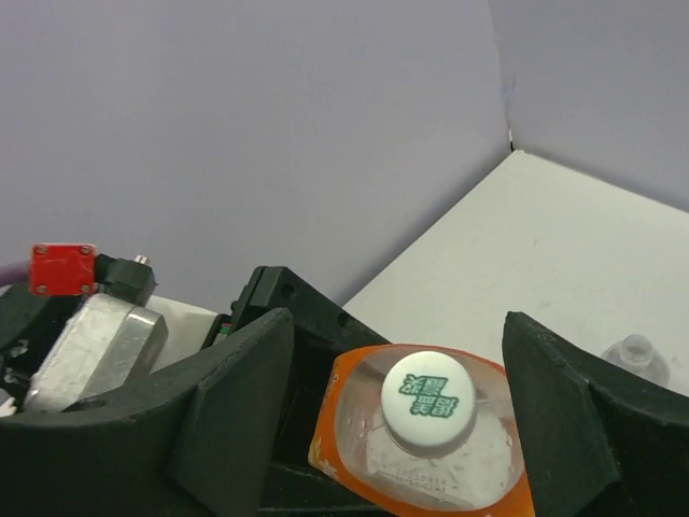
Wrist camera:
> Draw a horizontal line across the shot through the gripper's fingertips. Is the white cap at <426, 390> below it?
yes
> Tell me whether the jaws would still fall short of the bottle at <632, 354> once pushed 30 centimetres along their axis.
no
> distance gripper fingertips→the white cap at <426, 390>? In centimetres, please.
2.5
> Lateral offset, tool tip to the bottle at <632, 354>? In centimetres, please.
right: 23.2
